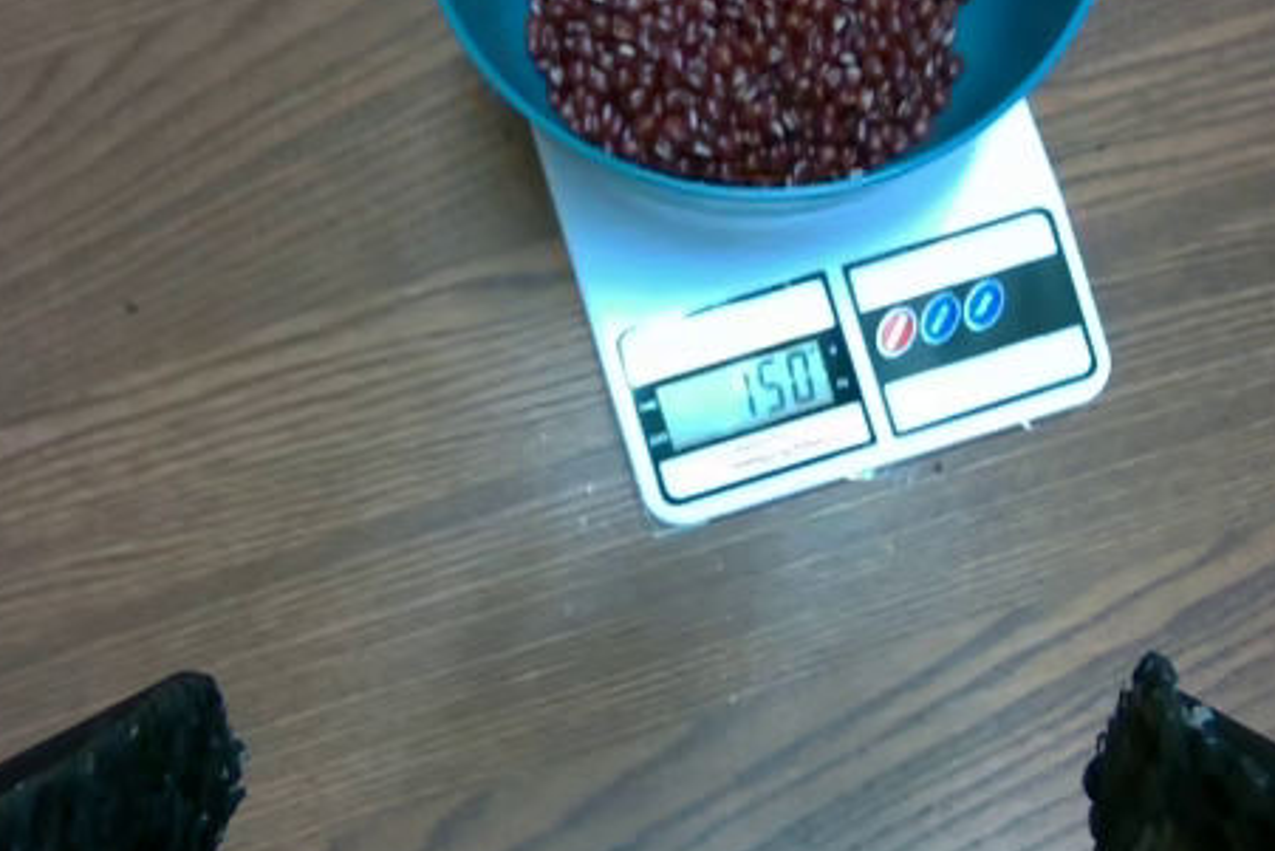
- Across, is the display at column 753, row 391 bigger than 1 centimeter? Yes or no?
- Yes.
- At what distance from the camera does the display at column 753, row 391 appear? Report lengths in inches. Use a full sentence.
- The display at column 753, row 391 appears at a camera distance of 11.2 inches.
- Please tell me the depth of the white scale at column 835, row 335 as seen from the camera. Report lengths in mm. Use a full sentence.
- The range from the camera to the white scale at column 835, row 335 is 283 millimeters.
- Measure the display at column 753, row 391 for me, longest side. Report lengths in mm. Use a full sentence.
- The maximum extent of the display at column 753, row 391 is roughly 52 millimeters.
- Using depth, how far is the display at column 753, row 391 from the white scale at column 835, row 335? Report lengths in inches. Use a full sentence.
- The vector from the display at column 753, row 391 to the white scale at column 835, row 335 has a length of 1.2 inches.
